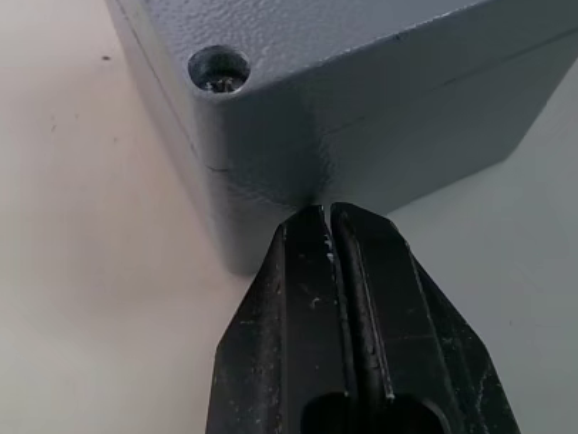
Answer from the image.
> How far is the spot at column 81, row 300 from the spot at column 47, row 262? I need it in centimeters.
1.2
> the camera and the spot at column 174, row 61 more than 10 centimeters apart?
no
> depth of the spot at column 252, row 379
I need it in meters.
0.062
